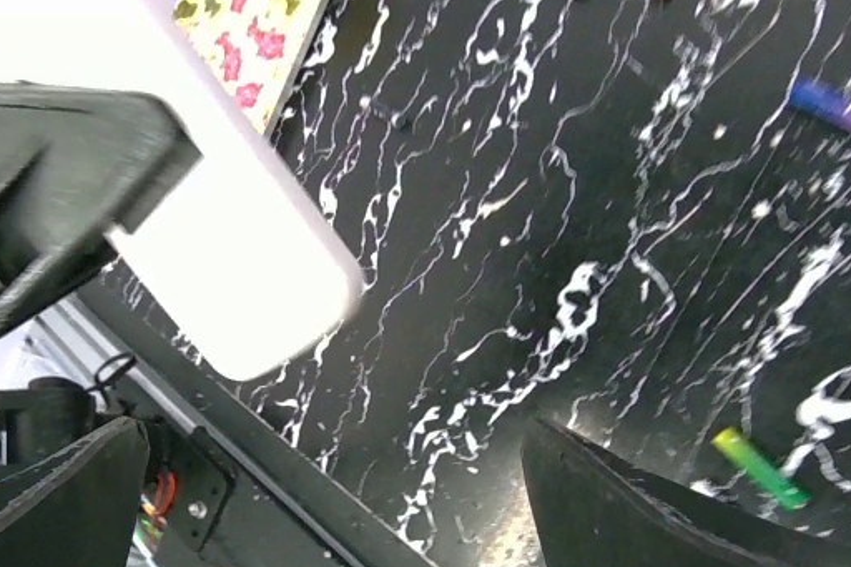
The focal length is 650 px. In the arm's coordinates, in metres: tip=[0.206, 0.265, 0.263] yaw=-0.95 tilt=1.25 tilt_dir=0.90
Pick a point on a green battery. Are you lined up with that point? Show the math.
Green battery: at (758, 466)
Where the gripper would land, going straight down: (646, 490)
Error right in the picture ≈ 0.052 m
Error up in the picture ≈ 0.008 m
Picture right, in the arm's axes = (cos(yaw), sin(yaw)) = (cos(-0.95), sin(-0.95)) = (0.582, -0.813)
Picture up, in the arm's axes = (-sin(yaw), cos(yaw)) = (0.813, 0.582)
Move = error right × picture right + error up × picture up = 0.052 × (0.582, -0.813) + 0.008 × (0.813, 0.582) = (0.037, -0.038) m
New position = tip + move = (0.206, 0.265) + (0.037, -0.038) = (0.243, 0.227) m
Length of the move = √(0.037² + (-0.038)²) = 0.053 m
Lined up (within 0.02 m)? 0.053 ≥ 0.02, so no
